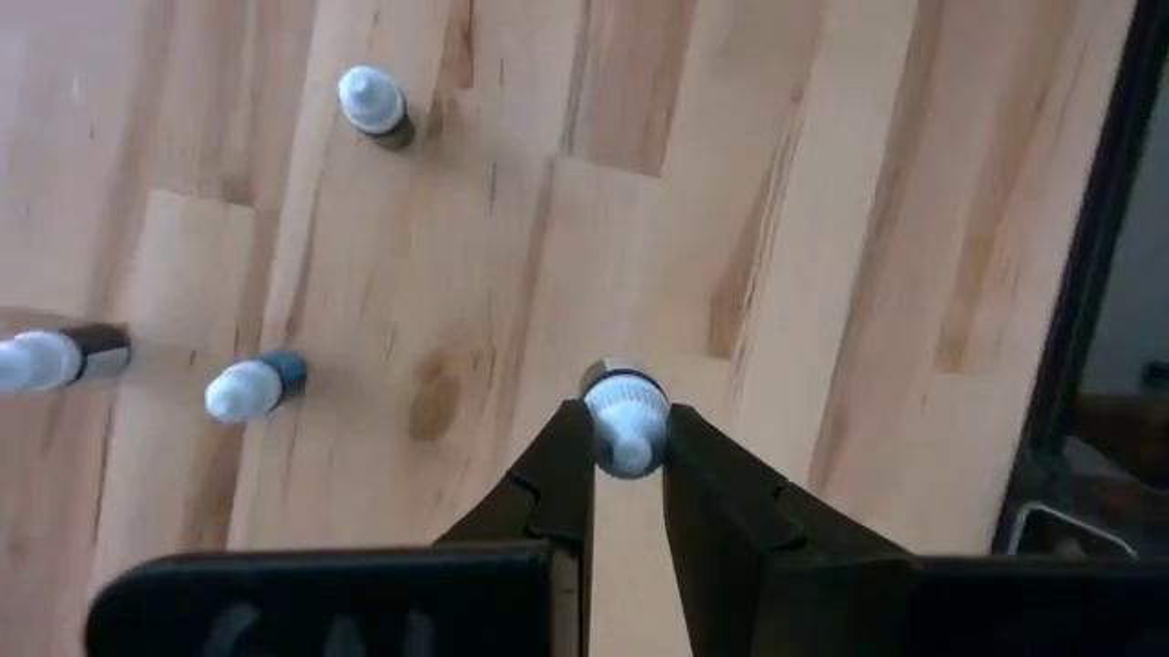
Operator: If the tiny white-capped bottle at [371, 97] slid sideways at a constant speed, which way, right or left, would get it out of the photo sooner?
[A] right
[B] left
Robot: [B] left
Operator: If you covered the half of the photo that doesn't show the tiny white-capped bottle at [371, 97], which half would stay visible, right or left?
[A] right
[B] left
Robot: [B] left
